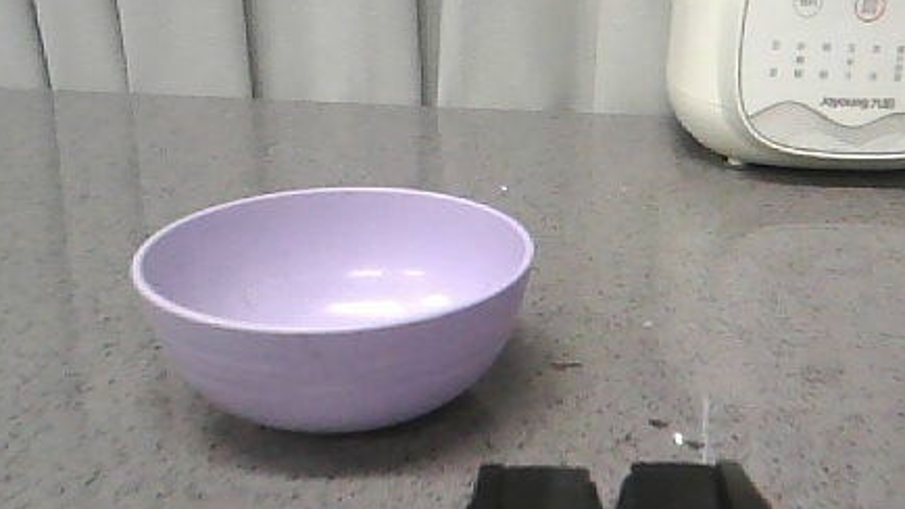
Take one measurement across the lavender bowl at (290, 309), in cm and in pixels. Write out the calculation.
Real size ≈ 11.5 cm
Edges: (147, 309), (518, 309)
Size in pixels = 518 − 147 = 371 px
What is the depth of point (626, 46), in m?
0.80
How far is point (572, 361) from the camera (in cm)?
41.4
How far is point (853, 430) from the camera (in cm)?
37.2
